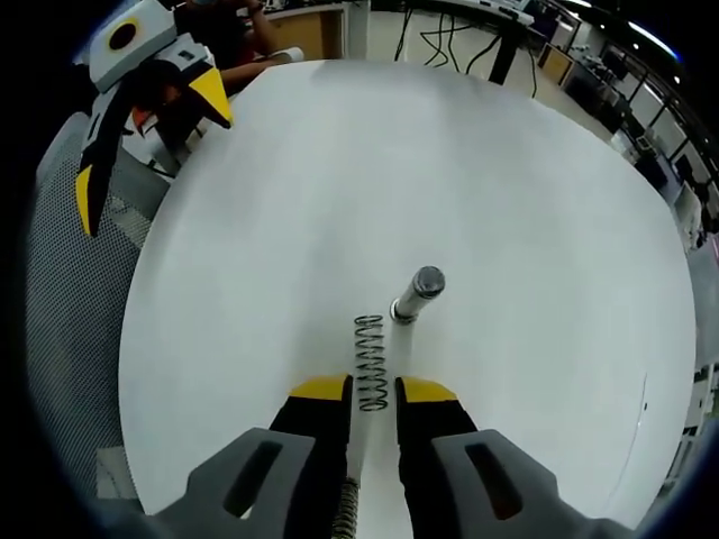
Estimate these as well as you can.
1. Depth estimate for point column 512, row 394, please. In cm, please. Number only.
11.9
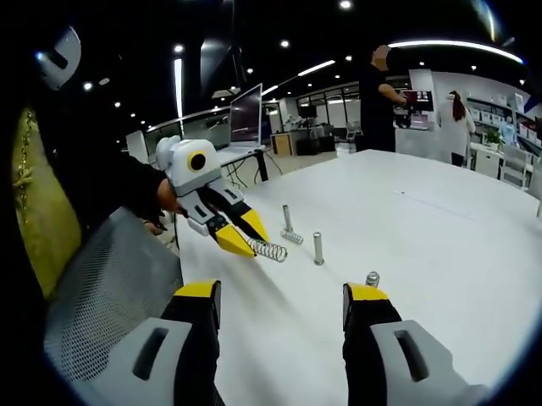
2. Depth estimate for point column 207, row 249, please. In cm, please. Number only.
36.9
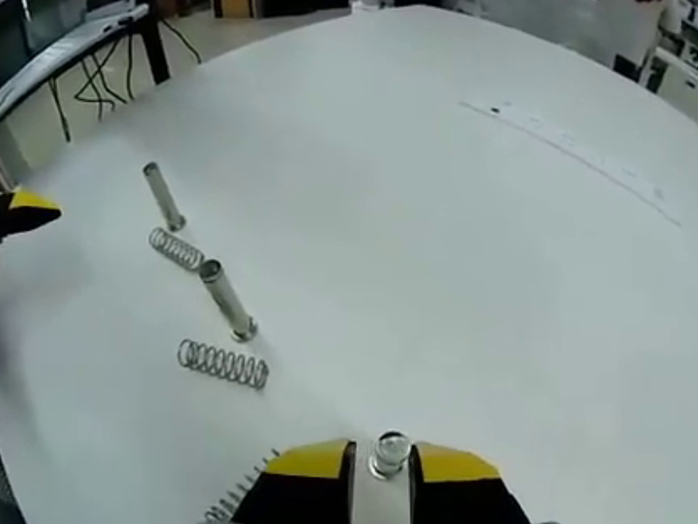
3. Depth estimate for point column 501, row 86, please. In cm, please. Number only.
42.7
